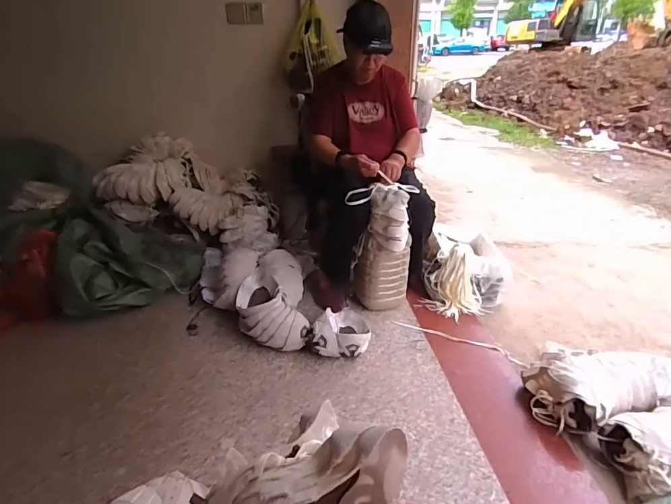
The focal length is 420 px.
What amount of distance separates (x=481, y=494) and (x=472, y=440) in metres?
0.144

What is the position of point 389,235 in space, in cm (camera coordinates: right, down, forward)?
(17.5, -5.4, 139.0)

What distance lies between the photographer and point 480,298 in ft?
5.218

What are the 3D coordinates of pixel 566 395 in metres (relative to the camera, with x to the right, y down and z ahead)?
(0.571, 0.355, 1.048)

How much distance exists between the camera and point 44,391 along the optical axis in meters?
1.183

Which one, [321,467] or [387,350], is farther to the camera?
[387,350]

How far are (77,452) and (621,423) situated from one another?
1.305m

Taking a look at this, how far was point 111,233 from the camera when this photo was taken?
166.8 cm

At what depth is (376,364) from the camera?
1316 mm

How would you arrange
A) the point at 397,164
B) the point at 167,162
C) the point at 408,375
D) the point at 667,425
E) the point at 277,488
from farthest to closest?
the point at 167,162 > the point at 397,164 > the point at 408,375 > the point at 667,425 > the point at 277,488

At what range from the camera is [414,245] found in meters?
1.518

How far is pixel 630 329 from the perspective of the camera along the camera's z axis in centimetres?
161.7

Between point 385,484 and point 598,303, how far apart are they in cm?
157.9

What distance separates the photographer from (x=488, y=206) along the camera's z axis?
9.179ft

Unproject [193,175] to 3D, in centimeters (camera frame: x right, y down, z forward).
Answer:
(-62.8, -33.7, 187.0)

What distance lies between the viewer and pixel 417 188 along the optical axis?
1.477 m

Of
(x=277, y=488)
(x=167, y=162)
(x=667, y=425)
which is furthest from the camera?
(x=167, y=162)

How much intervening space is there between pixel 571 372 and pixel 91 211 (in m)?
1.665

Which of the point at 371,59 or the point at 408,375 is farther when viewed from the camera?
the point at 371,59

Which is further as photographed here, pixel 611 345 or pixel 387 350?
pixel 611 345

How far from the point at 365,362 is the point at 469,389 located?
314 millimetres

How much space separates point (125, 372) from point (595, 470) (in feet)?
4.133

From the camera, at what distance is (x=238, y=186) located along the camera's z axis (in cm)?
194.8
